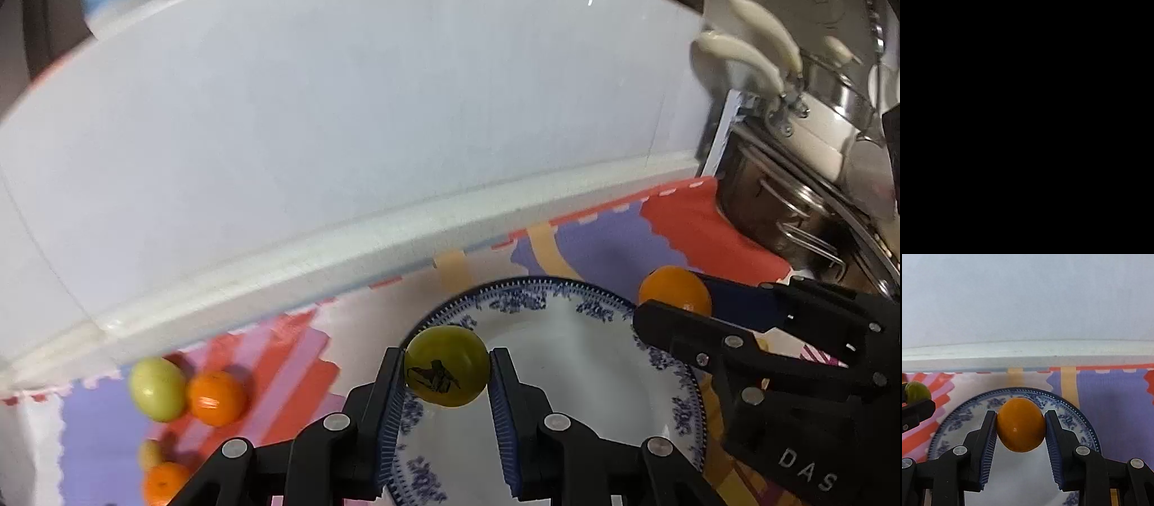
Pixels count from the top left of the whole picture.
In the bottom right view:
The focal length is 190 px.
In terms of distance to the camera, between the blue-and-white plate at (1081, 423) and the orange at (1021, 424) the larger belongs to the blue-and-white plate.
Of the point at (1024, 387) and the green fruit at (916, 391), the one farther from the camera is the point at (1024, 387).
The range from the camera to the point at (971, 458) is 7 centimeters.
Of the point at (999, 307) and the point at (1067, 383), the lower depth value goes to the point at (999, 307).
The orange at (1021, 424) and the green fruit at (916, 391) sit about 11 centimeters from each other.
